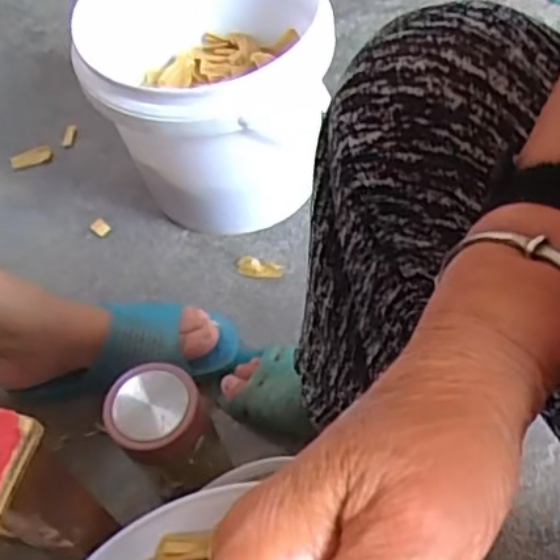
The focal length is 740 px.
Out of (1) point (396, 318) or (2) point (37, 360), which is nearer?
(1) point (396, 318)

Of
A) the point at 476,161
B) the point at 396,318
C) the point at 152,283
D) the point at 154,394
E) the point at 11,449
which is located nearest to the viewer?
the point at 11,449

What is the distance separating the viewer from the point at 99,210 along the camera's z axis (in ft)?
2.903

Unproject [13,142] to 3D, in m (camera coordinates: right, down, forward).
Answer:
(-0.333, -0.173, 0.948)

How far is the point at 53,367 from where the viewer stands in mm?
709

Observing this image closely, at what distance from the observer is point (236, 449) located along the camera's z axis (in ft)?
2.311

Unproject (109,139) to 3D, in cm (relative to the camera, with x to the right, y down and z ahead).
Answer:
(-21.5, -17.7, 94.8)

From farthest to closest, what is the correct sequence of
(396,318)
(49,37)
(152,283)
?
1. (49,37)
2. (152,283)
3. (396,318)

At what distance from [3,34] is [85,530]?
0.846 m

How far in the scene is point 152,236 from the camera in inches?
33.63

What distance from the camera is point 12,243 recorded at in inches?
34.16

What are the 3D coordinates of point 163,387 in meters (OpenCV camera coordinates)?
(-0.084, 0.078, 0.540)

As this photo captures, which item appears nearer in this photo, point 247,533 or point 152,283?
point 247,533

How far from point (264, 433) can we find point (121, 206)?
344 millimetres

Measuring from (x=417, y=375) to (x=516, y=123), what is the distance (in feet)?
0.515

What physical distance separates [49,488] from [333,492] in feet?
0.922

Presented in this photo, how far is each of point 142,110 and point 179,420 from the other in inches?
11.63

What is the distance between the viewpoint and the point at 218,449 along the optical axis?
64.4 cm

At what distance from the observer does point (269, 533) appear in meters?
0.162

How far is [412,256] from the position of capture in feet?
1.174

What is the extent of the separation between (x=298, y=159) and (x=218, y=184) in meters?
0.091

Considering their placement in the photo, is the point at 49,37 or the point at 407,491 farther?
the point at 49,37

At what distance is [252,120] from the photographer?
682 millimetres
